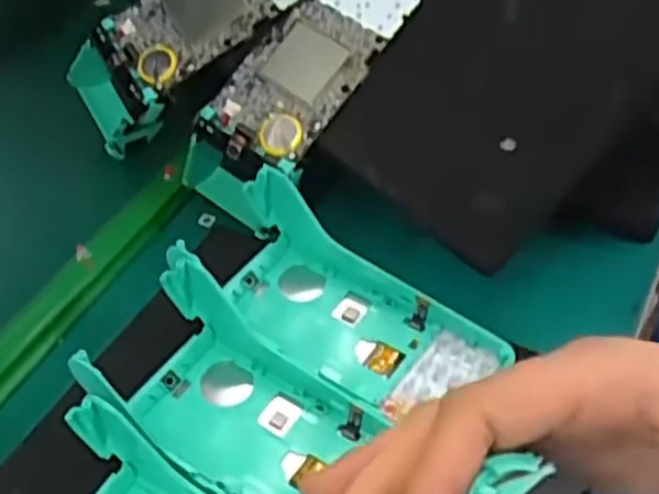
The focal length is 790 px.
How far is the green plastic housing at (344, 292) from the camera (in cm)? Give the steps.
Endpoints: (245, 183), (492, 373)
Real size ~ 16.2 cm
Size in the image = sqrt((492 - 245)**2 + (373 - 183)**2) = 312 px
Depth = focal length * real size / size in the image = 790 * 16.2 / 312 = 41.0 cm
